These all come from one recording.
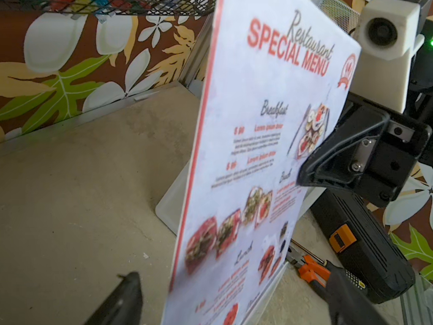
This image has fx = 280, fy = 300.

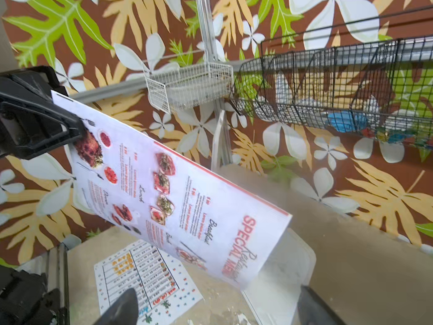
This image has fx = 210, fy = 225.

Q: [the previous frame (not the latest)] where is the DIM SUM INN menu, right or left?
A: right
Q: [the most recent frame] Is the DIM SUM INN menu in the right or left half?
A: left
